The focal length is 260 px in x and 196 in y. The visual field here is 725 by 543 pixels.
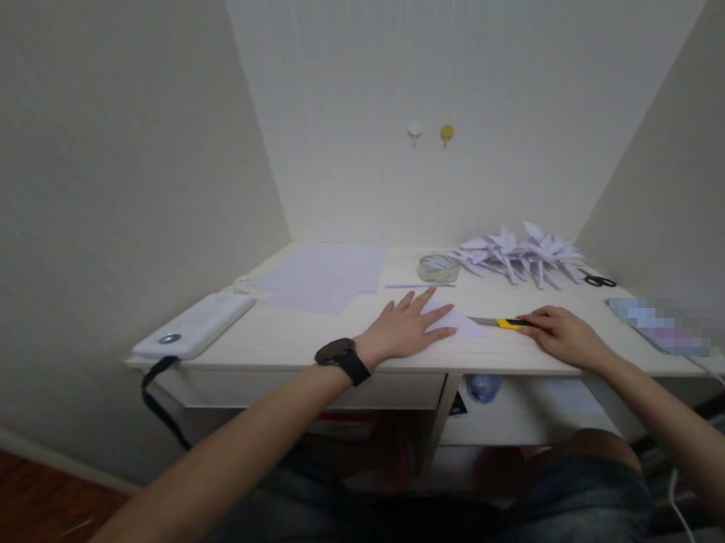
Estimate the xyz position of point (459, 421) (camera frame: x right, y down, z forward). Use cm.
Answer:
(20.5, 42.8, 51.8)

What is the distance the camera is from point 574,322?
0.306 metres

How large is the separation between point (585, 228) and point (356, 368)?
0.716m

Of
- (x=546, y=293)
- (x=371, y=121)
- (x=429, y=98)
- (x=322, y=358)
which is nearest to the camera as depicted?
(x=322, y=358)

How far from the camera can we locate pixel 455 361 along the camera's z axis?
1.092 feet

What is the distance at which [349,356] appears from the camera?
0.290m

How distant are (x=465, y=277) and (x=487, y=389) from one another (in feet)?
1.126

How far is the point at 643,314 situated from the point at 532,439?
0.396 meters

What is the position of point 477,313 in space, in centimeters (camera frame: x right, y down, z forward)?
(19.1, 9.3, 40.1)

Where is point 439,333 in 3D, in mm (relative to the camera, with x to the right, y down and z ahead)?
(112, 122, 361)

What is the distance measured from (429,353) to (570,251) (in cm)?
50.9

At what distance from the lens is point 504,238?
0.560 m

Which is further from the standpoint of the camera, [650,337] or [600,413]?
[600,413]

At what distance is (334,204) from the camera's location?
698mm

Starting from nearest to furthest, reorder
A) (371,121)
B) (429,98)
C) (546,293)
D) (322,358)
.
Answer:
1. (322,358)
2. (546,293)
3. (429,98)
4. (371,121)

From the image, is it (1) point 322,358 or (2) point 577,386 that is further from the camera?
(2) point 577,386

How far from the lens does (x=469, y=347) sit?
0.345m

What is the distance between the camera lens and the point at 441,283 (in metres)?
0.513

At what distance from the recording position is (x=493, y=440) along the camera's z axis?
480 millimetres

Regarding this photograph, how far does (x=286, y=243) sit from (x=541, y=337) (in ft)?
2.170

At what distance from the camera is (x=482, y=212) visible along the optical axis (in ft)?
2.051

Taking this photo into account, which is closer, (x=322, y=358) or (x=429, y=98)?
(x=322, y=358)

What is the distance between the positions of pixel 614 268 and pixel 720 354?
0.308 m
